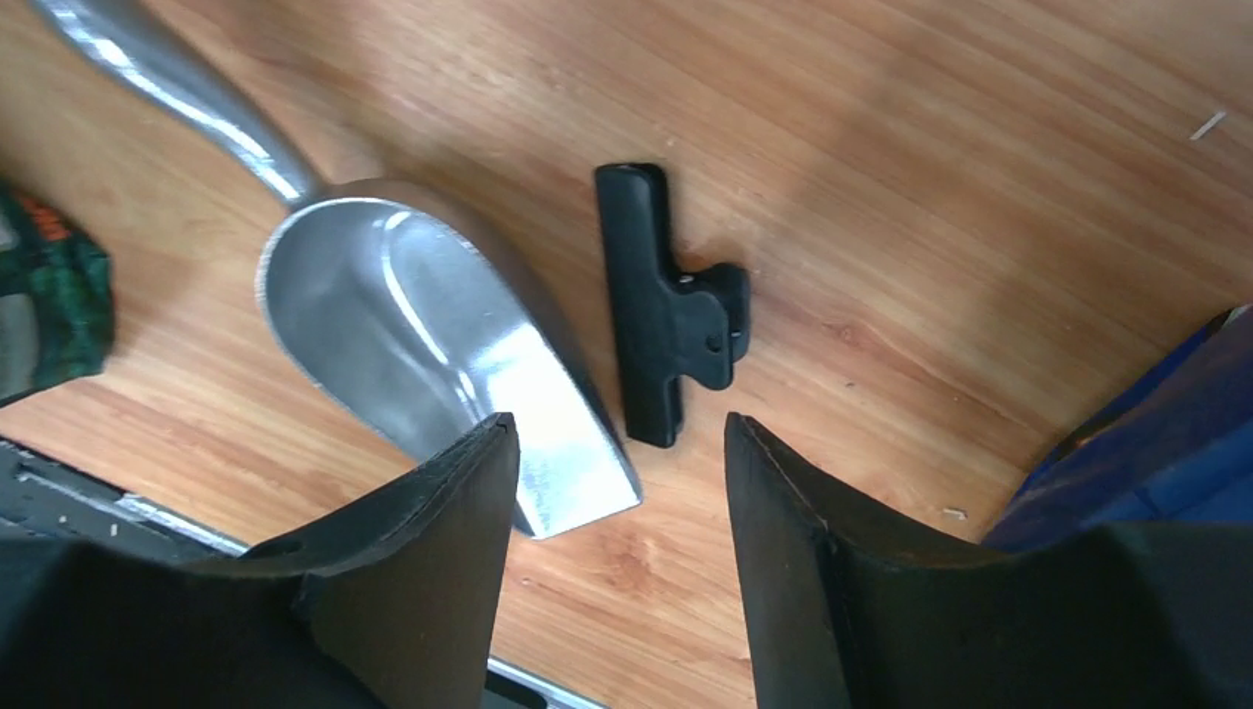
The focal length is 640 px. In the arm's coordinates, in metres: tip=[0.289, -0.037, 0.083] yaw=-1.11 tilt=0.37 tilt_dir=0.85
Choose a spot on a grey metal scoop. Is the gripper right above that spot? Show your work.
Grey metal scoop: pixel (415, 318)
Spot straight below the gripper: (631, 309)
Error right in the picture: about -0.072 m
Error up in the picture: about -0.006 m
Picture right, in the arm's axes = (cos(yaw), sin(yaw)) = (cos(-1.11), sin(-1.11)) = (0.445, -0.896)
Picture up, in the arm's axes = (-sin(yaw), cos(yaw)) = (0.896, 0.445)
Move = error right * picture right + error up * picture up = -0.072 * (0.445, -0.896) + (-0.006) * (0.896, 0.445) = (-0.037, 0.062) m
Target = tip + move = (0.289, -0.037) + (-0.037, 0.062) = (0.252, 0.025) m
Distance to move = sqrt((-0.037)^2 + 0.062^2) = 0.072 m
Lined up (within 0.02 m)? 0.072 >= 0.02, so no
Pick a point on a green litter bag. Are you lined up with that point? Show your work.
Green litter bag: pixel (53, 265)
Spot straight below the gripper: (631, 309)
Error right in the picture: about -0.211 m
Error up in the picture: about 0.005 m
Picture right, in the arm's axes = (cos(yaw), sin(yaw)) = (cos(-1.11), sin(-1.11)) = (0.445, -0.896)
Picture up, in the arm's axes = (-sin(yaw), cos(yaw)) = (0.896, 0.445)
Move = error right * picture right + error up * picture up = -0.211 * (0.445, -0.896) + 0.005 * (0.896, 0.445) = (-0.089, 0.191) m
Target = tip + move = (0.289, -0.037) + (-0.089, 0.191) = (0.200, 0.154) m
Distance to move = sqrt((-0.089)^2 + 0.191^2) = 0.211 m
Lined up (within 0.02 m)? 0.211 >= 0.02, so no
